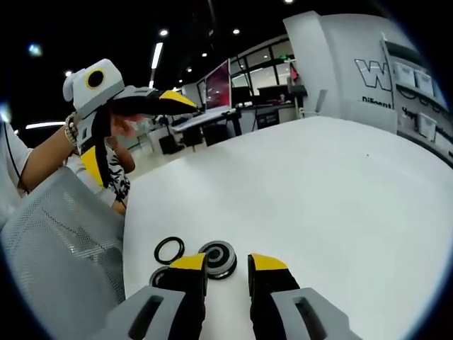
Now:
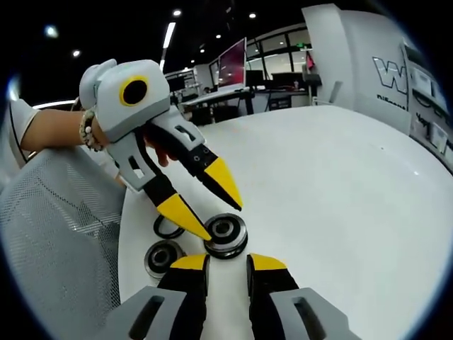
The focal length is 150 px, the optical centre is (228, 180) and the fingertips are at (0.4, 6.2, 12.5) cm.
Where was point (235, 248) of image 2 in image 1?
[225, 270]
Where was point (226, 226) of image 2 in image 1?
[217, 252]
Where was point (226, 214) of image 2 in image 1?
[217, 241]
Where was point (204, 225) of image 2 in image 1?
[199, 251]
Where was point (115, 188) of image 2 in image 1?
[115, 216]
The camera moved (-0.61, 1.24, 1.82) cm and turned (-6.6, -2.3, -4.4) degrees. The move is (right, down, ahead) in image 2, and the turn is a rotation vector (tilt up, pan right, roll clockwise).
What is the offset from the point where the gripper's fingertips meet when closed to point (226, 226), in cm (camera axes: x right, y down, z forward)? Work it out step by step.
Same point in image 1: (217, 252)
Lens distortion: small
Corrected for the turn = (217, 252) rotated by (6.6, 2.3, 4.4) degrees = (219, 231)
Shift in x = 219 - 226 = -7 px, too small to triangulate
Depth ~ 13.2 cm
Right of the camera ~ -0.1 cm
Down from the camera ~ 4.2 cm
Offset = (right, down, depth) - fingertips = (-0.1, 4.2, 13.2) - (0.4, 6.2, 12.5) = (-0.5, -2.0, 0.7) cm
Between the fingers? no
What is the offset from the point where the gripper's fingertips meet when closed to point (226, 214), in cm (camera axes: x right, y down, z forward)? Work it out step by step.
Same point in image 1: (217, 241)
Lens distortion: small
Corrected for the turn = (217, 241) rotated by (6.6, 2.3, 4.4) degrees = (220, 221)
Shift in y = 221 - 214 = 7 px, too small to triangulate
Depth ~ 14.4 cm
Right of the camera = (x - centre x) * depth / focal length = (226 - 228) * 14.4 / 150 = -0.2 cm
Down from the camera = (y - centre y) * depth / focal length = (214 - 180) * 14.4 / 150 = 3.3 cm
Offset = (right, down, depth) - fingertips = (-0.2, 3.3, 14.4) - (0.4, 6.2, 12.5) = (-0.6, -2.9, 1.9) cm
Between the fingers? no
